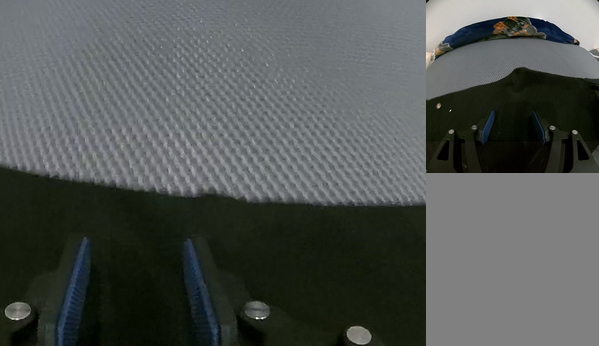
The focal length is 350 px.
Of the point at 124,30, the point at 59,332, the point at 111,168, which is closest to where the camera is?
the point at 59,332

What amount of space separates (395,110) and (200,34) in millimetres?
147

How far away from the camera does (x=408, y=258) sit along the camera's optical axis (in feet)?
0.479

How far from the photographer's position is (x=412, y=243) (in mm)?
151

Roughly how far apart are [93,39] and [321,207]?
0.196 metres

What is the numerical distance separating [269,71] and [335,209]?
0.102 metres

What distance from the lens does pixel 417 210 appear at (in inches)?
6.45

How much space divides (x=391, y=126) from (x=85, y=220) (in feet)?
0.603

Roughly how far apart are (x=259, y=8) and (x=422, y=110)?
0.150 m

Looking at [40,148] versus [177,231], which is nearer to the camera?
[177,231]

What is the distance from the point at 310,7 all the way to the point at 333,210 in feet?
0.619

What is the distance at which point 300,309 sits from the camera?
5.22 inches

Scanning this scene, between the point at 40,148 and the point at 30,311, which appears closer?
the point at 30,311

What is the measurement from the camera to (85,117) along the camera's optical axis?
0.193 meters

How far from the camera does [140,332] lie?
12.4 cm

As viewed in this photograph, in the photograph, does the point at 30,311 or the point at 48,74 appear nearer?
the point at 30,311

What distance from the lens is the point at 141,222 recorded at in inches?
6.08

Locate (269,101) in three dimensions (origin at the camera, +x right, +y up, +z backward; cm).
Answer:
(3.5, 4.2, -20.4)

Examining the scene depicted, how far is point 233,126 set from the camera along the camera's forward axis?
0.631 ft

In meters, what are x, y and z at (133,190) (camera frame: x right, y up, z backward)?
(-0.038, -0.008, -0.165)

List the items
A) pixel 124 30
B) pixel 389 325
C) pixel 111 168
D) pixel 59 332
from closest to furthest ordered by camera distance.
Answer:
1. pixel 59 332
2. pixel 389 325
3. pixel 111 168
4. pixel 124 30

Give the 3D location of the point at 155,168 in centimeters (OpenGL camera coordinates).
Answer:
(-2.9, 0.2, -17.6)

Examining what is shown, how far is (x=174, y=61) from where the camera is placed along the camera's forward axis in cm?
22.2
